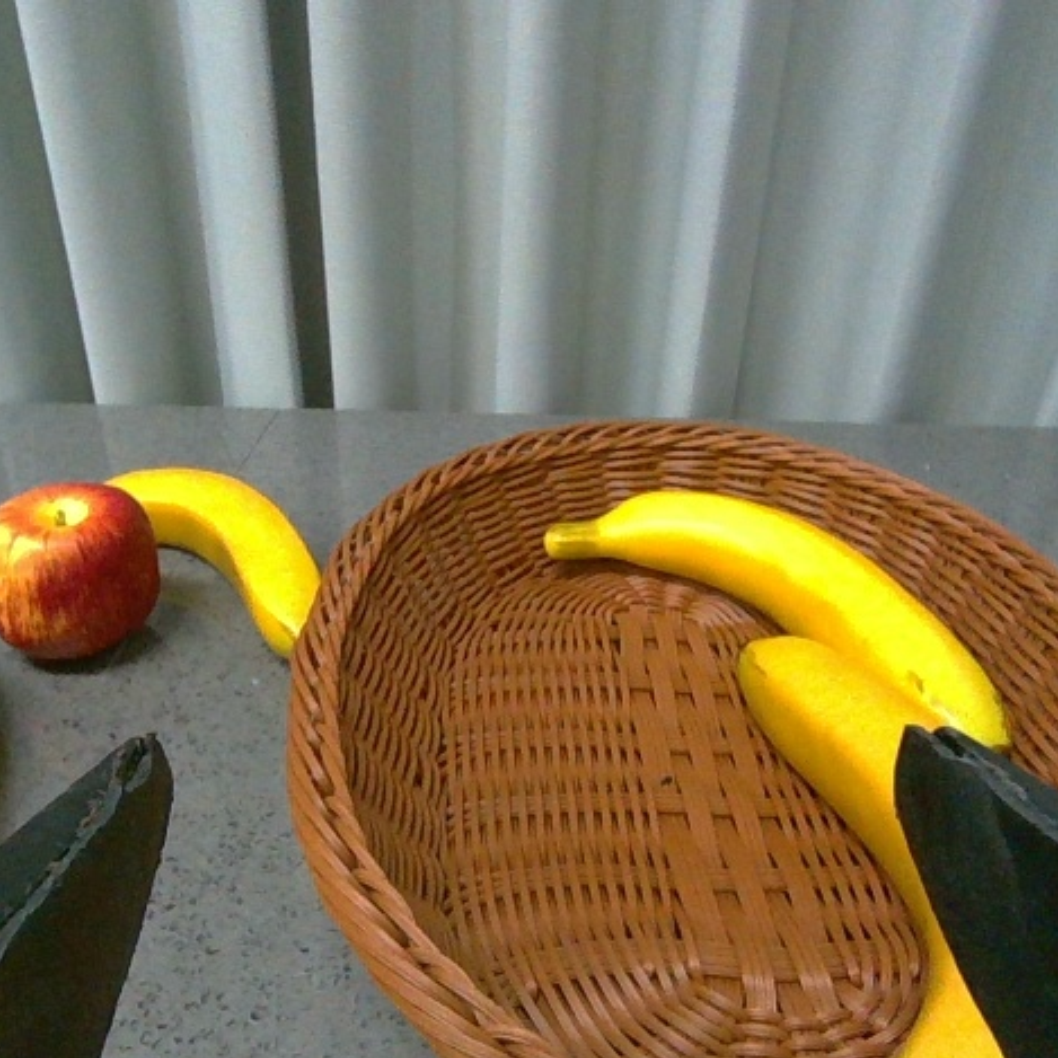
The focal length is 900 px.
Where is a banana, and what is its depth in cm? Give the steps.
Pixel: (208, 513)
Edges: (205, 561), (265, 497)
Span in the image = √((265 − 205)² + (561 − 497)²) = 88 px
Real span ≈ 4.2 cm
Depth = focal length × real span ÷ span in the image = 900 × 4.2 ÷ 88 = 43.0 cm
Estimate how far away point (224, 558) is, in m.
0.410
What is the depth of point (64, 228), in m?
0.592
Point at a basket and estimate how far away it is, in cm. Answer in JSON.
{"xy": [569, 856], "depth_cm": 27.6}
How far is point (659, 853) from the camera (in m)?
0.276
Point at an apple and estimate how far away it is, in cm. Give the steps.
Pixel: (66, 551)
Edges: (58, 484), (79, 657)
Span in the image = √((79 − 58)² + (657 − 484)²) = 174 px
Real span ≈ 7.3 cm
Depth = focal length × real span ÷ span in the image = 900 × 7.3 ÷ 174 = 37.8 cm
